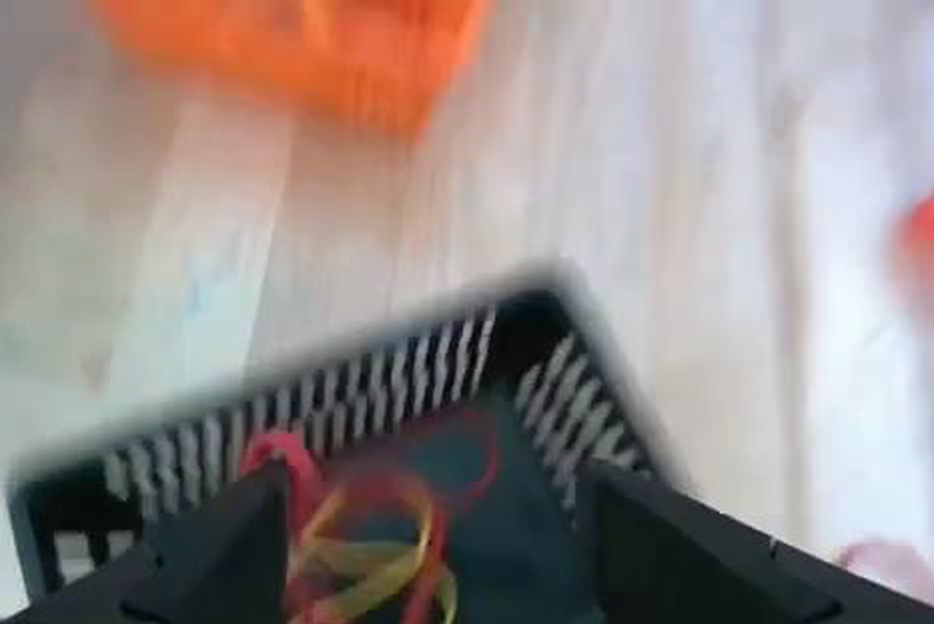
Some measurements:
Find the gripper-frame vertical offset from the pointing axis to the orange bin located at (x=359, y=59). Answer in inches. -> 3.1 in up
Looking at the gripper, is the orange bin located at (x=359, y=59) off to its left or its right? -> left
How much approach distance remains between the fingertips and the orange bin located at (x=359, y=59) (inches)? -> 5.7 in
